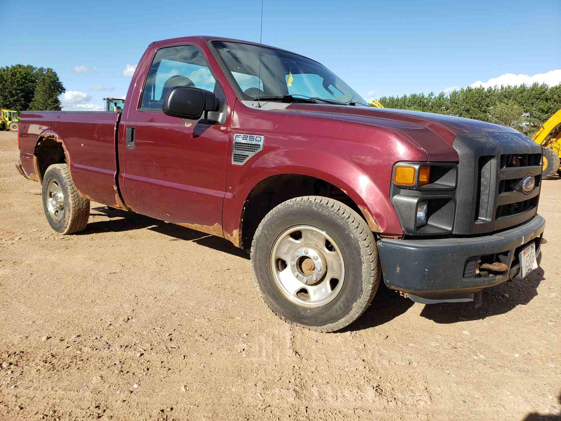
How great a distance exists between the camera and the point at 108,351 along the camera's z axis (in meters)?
2.49

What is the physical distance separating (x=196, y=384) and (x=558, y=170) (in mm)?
15276

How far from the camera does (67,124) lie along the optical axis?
15.3 ft

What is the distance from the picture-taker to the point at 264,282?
296cm

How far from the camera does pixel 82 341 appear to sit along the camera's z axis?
2.60 metres

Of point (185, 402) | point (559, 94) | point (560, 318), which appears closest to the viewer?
point (185, 402)

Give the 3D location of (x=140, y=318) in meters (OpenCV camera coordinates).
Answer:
(-1.02, 0.78, 2.96)

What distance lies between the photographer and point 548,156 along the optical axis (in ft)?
42.2

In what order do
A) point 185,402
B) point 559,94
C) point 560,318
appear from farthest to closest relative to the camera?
point 559,94 > point 560,318 > point 185,402

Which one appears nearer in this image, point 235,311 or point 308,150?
point 308,150

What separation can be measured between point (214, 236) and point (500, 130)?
11.6 feet

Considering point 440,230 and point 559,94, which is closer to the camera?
point 440,230

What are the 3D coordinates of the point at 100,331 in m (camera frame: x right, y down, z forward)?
(-1.21, 0.81, 2.73)

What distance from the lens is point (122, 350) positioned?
251 centimetres

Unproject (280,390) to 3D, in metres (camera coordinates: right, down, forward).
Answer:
(0.00, 0.96, 2.18)

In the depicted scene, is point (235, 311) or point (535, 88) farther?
point (535, 88)

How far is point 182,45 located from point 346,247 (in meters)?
2.48

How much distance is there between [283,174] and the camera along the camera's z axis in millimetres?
2850

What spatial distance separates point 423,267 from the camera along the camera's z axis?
2.30 metres

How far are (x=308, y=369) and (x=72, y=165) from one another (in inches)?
146

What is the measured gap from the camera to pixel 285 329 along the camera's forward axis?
286 centimetres

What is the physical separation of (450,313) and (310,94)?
85.3 inches

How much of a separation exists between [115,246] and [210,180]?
211cm
